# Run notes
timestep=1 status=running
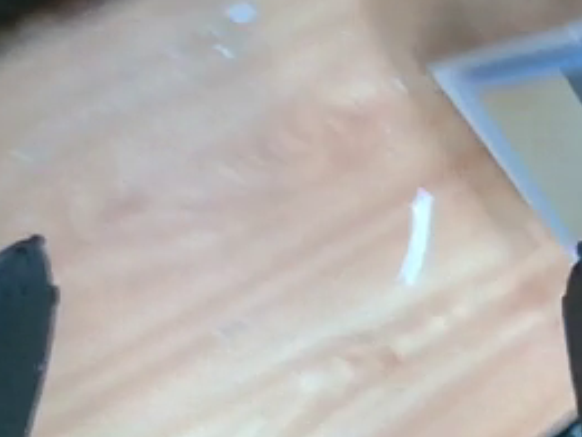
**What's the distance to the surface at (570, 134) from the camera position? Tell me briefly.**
I'd estimate 11.9 in.

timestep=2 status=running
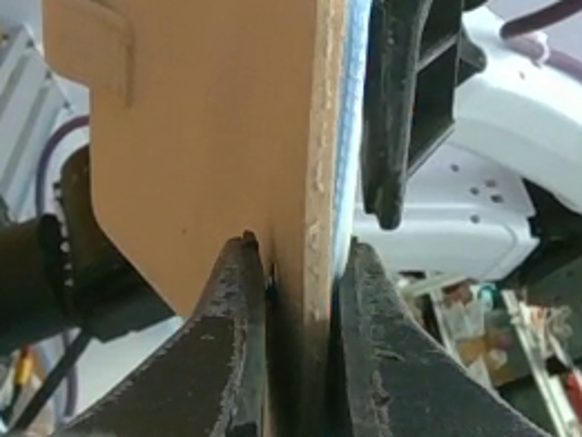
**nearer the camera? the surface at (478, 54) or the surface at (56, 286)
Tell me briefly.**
The surface at (478, 54).

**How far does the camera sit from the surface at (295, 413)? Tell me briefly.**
4.5 in, roughly.

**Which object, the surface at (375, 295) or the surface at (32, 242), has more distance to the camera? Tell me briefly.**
The surface at (32, 242) is the farther one.

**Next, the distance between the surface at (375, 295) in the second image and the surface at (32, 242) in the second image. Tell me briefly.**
Somewhere around 15.7 in.

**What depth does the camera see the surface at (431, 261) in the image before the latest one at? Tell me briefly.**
About 14.1 in.

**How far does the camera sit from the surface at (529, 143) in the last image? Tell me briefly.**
It's roughly 18.4 in from the lens.

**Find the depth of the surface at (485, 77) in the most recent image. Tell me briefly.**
The surface at (485, 77) in the most recent image sits about 16.4 in away.

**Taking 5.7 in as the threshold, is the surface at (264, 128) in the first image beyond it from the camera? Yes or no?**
yes

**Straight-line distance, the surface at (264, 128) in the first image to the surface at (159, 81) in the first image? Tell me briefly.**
Roughly 1.6 in.

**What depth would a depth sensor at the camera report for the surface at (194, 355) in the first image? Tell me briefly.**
Close to 12.5 in.

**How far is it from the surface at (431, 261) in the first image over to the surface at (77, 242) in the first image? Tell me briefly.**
It comes to 5.3 in.

